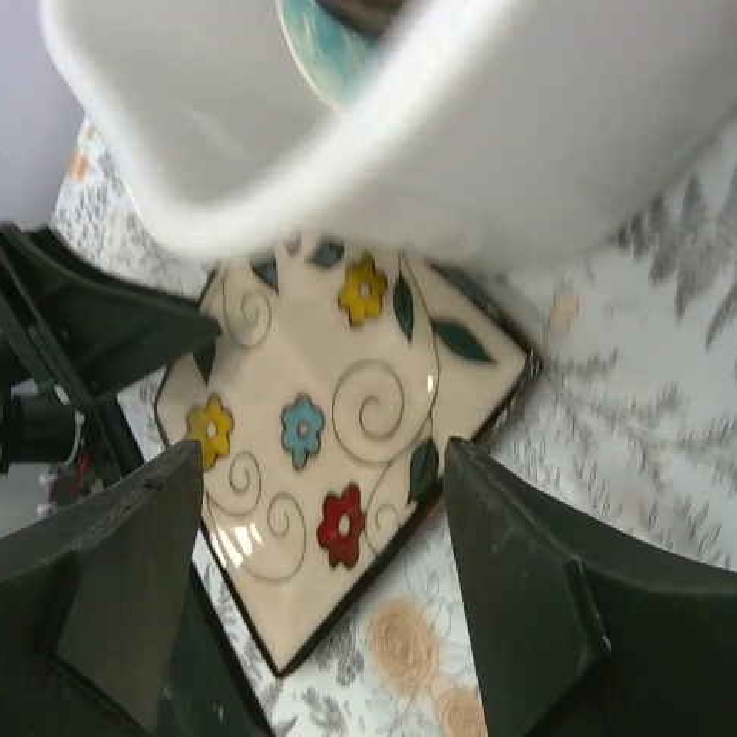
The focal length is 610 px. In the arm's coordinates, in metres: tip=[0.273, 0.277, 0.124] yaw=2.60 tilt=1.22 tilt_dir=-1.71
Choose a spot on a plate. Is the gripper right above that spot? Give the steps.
Plate: pixel (353, 360)
Where the gripper would land: (551, 460)
Error right in the picture: about -0.095 m
Error up in the picture: about 0.050 m
Picture right, in the arm's axes = (cos(yaw), sin(yaw)) = (cos(2.60), sin(2.60)) = (-0.857, 0.516)
Picture up, in the arm's axes = (-sin(yaw), cos(yaw)) = (-0.516, -0.857)
Move = error right * picture right + error up * picture up = -0.095 * (-0.857, 0.516) + 0.050 * (-0.516, -0.857) = (0.056, -0.092) m
Target = tip + move = (0.273, 0.277) + (0.056, -0.092) = (0.329, 0.185) m
Distance to move = sqrt(0.056^2 + (-0.092)^2) = 0.108 m
Lined up (within 0.02 m)? 0.108 >= 0.02, so no
